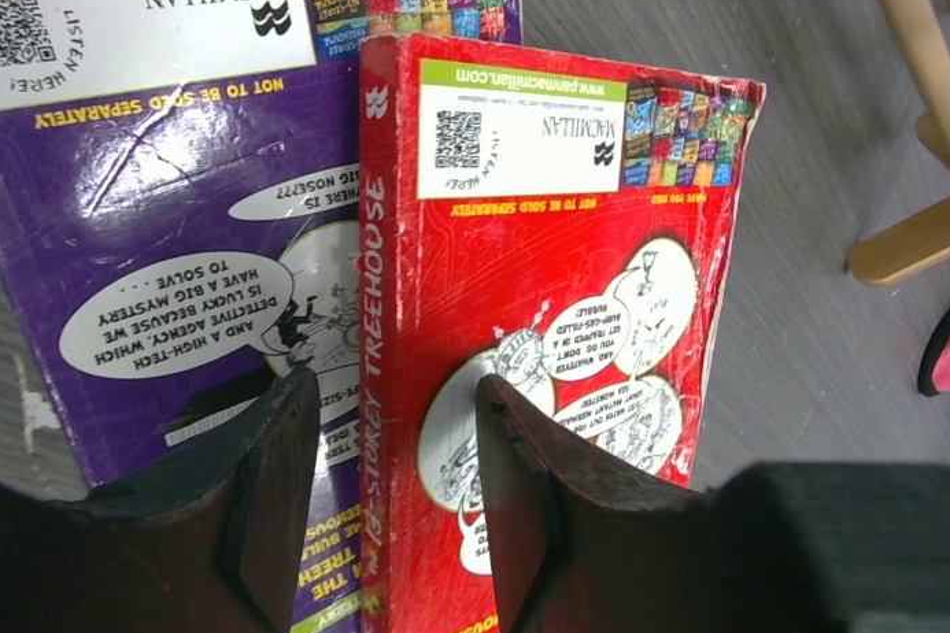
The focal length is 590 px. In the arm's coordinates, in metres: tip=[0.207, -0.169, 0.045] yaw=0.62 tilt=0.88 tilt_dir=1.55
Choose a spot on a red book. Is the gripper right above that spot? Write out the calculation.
Red book: at (542, 265)
Spot straight below the gripper: (392, 388)
Offset right in the image ≈ 0.039 m
Offset up in the image ≈ 0.030 m
Image right, in the arm's axes = (cos(yaw), sin(yaw)) = (cos(0.62), sin(0.62)) = (0.814, 0.581)
Image up, in the arm's axes = (-sin(yaw), cos(yaw)) = (-0.581, 0.814)
Move = offset right × image right + offset up × image up = 0.039 × (0.814, 0.581) + 0.030 × (-0.581, 0.814) = (0.014, 0.047) m
Target = tip + move = (0.207, -0.169) + (0.014, 0.047) = (0.221, -0.122) m
Length of the move = √(0.014² + 0.047²) = 0.049 m
Lined up (within 0.02 m)? 0.049 ≥ 0.02, so no
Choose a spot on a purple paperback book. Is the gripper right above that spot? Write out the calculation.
Purple paperback book: at (147, 104)
Spot straight below the gripper: (392, 388)
Offset right in the image ≈ -0.050 m
Offset up in the image ≈ 0.066 m
Image right, in the arm's axes = (cos(yaw), sin(yaw)) = (cos(0.62), sin(0.62)) = (0.814, 0.581)
Image up, in the arm's axes = (-sin(yaw), cos(yaw)) = (-0.581, 0.814)
Move = offset right × image right + offset up × image up = -0.050 × (0.814, 0.581) + 0.066 × (-0.581, 0.814) = (-0.079, 0.025) m
Target = tip + move = (0.207, -0.169) + (-0.079, 0.025) = (0.128, -0.144) m
Length of the move = √((-0.079)² + 0.025²) = 0.083 m
Lined up (within 0.02 m)? 0.083 ≥ 0.02, so no
